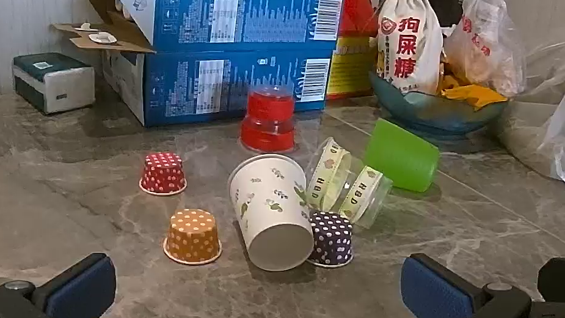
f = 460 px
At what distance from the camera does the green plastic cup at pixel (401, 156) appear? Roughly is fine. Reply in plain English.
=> Depth: 49 cm.
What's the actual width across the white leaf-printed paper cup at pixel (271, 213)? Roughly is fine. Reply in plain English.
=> About 6 cm, judging by the image.
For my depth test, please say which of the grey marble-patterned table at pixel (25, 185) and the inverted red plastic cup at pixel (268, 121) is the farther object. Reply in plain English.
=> The inverted red plastic cup, it's more distant.
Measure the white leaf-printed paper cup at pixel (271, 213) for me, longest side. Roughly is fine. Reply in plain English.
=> 10 cm, roughly.
